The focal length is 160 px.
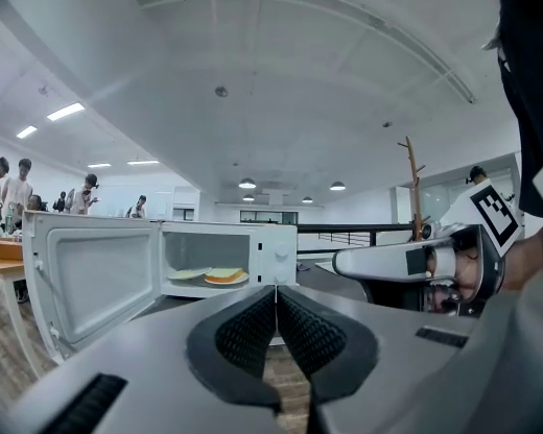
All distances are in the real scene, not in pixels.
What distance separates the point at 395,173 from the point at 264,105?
3850 mm

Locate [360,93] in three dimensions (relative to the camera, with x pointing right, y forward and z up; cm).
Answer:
(170.5, 229.7, 236.8)

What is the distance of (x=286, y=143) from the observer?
4.016 meters

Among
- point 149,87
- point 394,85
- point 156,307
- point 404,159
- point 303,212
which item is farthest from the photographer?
point 303,212

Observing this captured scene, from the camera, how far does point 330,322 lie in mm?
64

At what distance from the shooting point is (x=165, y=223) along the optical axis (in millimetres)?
434

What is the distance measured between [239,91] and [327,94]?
5.453 feet

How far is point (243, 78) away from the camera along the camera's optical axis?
2.177 metres

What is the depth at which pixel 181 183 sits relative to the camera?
15.928ft

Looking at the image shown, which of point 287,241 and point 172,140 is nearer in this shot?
point 287,241

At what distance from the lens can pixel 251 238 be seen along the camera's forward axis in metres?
0.475

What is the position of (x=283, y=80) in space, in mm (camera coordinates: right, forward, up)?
(204, 2238, 2391)

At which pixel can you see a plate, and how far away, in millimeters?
[189, 274], 470 millimeters

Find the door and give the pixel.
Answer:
[97, 278]

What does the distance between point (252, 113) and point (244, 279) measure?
11.430 feet

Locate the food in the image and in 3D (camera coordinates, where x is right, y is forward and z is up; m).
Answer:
(223, 274), at (-0.155, 0.489, -0.190)

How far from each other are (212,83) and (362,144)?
3913 mm

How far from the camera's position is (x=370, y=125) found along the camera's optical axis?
3068 mm

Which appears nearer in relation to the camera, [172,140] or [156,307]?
[156,307]

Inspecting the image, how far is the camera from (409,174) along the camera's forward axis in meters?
3.269
